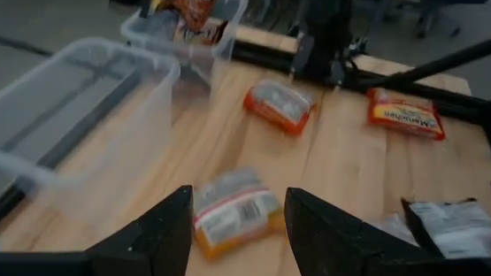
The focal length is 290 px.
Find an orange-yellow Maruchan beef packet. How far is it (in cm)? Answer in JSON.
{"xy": [237, 207], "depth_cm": 38.6}
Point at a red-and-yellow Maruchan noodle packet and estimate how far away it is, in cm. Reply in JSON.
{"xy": [412, 118], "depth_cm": 55.5}
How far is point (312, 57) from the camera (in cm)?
64.9
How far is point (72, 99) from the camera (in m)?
0.472
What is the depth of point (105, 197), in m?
0.385
